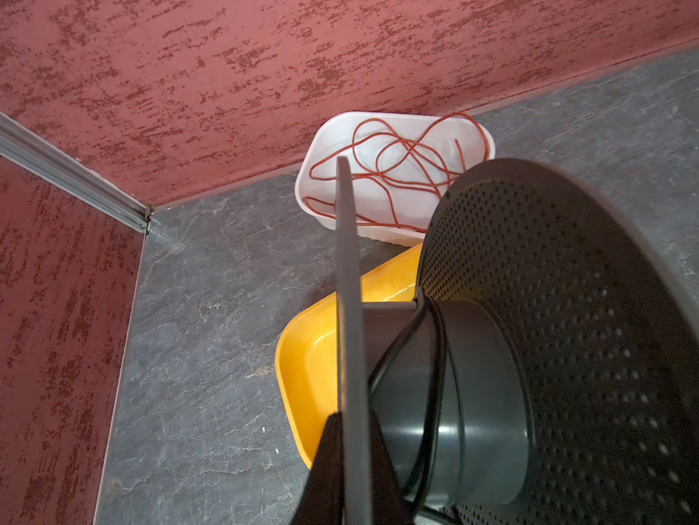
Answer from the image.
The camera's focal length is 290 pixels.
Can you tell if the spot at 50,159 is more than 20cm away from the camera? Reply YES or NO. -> YES
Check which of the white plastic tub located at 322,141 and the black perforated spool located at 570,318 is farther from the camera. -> white plastic tub
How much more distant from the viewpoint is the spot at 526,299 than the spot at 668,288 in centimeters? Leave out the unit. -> 4.4
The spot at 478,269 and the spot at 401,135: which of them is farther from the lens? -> spot at 401,135
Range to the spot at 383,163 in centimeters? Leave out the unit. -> 44.4
